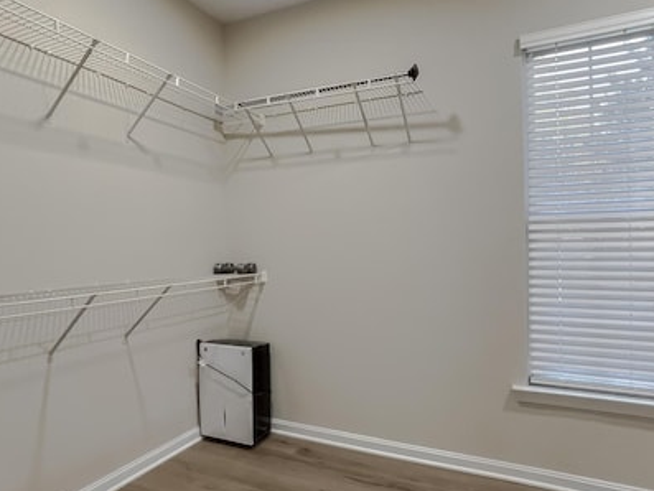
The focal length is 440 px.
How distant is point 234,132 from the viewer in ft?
9.35

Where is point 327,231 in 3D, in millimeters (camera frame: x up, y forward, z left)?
(85, 2569, -1)

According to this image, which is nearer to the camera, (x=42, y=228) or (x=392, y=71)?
(x=42, y=228)

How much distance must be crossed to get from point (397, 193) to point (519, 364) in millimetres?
1047

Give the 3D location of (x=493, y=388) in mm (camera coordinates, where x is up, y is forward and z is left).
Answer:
(-702, 2192, -825)

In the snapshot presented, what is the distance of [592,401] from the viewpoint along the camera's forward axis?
1.98m

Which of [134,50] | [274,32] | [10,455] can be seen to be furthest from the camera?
[274,32]

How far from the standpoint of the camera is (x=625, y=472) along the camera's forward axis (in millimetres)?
1952

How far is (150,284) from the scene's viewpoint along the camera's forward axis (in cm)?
231

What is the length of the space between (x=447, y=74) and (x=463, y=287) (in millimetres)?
1097

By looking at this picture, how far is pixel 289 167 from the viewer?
2.67 meters

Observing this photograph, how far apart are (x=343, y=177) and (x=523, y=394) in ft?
4.75

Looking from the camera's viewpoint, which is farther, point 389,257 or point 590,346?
point 389,257

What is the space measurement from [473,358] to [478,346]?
7cm

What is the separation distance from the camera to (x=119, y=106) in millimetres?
2157

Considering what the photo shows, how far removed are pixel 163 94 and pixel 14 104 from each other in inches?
31.3

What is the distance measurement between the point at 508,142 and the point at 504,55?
0.43 m

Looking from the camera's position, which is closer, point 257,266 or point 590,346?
point 590,346

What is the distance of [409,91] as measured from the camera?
2333 mm

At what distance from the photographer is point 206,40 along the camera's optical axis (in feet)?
8.96

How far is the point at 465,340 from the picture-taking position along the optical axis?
7.35 ft

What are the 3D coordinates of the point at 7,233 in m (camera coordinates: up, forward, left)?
(0.05, 1.70, 1.22)

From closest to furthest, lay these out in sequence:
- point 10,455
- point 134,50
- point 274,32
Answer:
point 10,455 → point 134,50 → point 274,32
